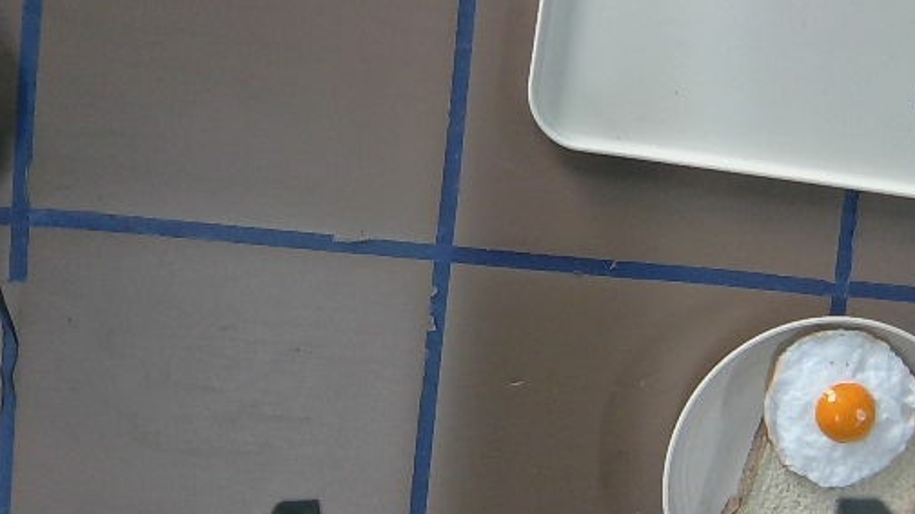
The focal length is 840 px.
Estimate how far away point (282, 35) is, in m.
0.479
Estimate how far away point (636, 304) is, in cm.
50.2
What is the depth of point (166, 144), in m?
0.479
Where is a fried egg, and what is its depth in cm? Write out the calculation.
Position in the image: (841, 402)
Opposite edges: (775, 448), (903, 362)
Span in the image = √((903 - 775)² + (448 - 362)²) = 154 px
Real span ≈ 9.0 cm
Distance from the camera = focal length · real span / span in the image = 840 · 9.0 / 154 = 49.1 cm
